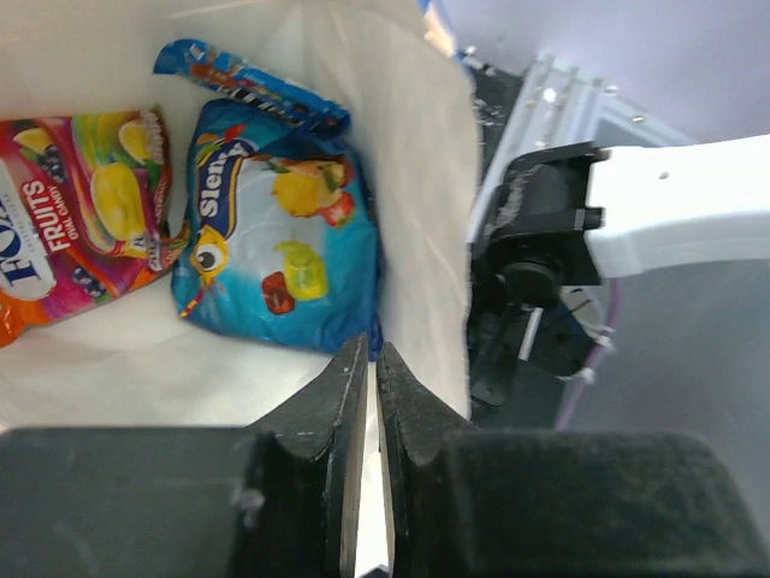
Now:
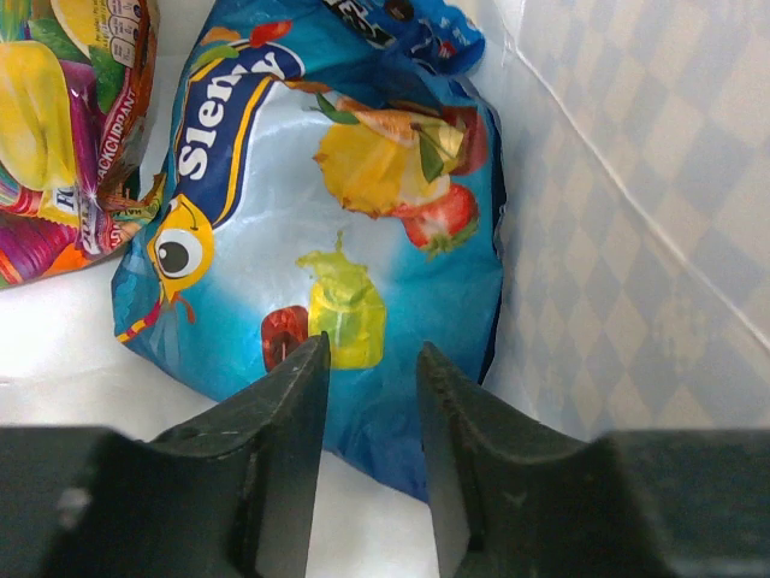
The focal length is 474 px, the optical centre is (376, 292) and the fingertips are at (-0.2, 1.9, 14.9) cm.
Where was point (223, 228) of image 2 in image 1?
[230, 239]
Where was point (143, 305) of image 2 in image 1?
[192, 292]
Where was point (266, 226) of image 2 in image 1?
[253, 234]
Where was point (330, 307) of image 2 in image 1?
[295, 269]
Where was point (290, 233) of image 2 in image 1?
[266, 234]
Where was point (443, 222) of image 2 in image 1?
[341, 211]
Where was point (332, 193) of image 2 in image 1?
[284, 209]
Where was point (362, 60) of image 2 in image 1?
[286, 136]
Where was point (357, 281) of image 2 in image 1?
[307, 252]
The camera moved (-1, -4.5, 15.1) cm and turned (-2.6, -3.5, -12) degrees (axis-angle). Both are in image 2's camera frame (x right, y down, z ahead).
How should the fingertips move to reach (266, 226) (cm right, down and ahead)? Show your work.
In image 1: (253, 234)
Lens distortion: small
With the camera's turn undone = (253, 234) rotated by (2.6, 3.5, 12) degrees = (299, 192)
Parallax in y = 192 - 226 = -34 px
Pixels from centre = 192 - 292 = -100 px
Depth = (focal length · move down - pixels from centre · move ahead) / parallax = (474 · (-4.5) - (-100) · 15.1) / (-34) = (-2133 - (-1510)) / (-34) = -623 / (-34) = 18.3 cm
Right of the camera = (x - centre x) · depth / focal length = (266 - 376) · 18.3 / 474 = -4.2 cm
Down from the camera = (y - centre y) · depth / focal length = (226 - 292) · 18.3 / 474 = -2.5 cm
Offset = (right, down, depth) - fingertips = (-4.2, -2.5, 18.3) - (-0.2, 1.9, 14.9) = (-4.0, -4.4, 3.4) cm
Between the fingers? no
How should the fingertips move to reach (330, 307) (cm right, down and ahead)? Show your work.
In image 1: (295, 269)
Lens distortion: small
With the camera's turn undone = (295, 269) rotated by (2.6, 3.5, 12) degrees = (333, 235)
Parallax in y = 235 - 307 = -72 px
Pixels from centre = 235 - 292 = -57 px
Depth = (focal length · move down - pixels from centre · move ahead) / parallax = (474 · (-4.5) - (-57) · 15.1) / (-72) = (-2133 - (-860.7)) / (-72) = -1272.3 / (-72) = 17.7 cm
Right of the camera = (x - centre x) · depth / focal length = (330 - 376) · 17.7 / 474 = -1.7 cm
Down from the camera = (y - centre y) · depth / focal length = (307 - 292) · 17.7 / 474 = 0.6 cm
Offset = (right, down, depth) - fingertips = (-1.7, 0.6, 17.7) - (-0.2, 1.9, 14.9) = (-1.5, -1.3, 2.8) cm
Between the fingers? no
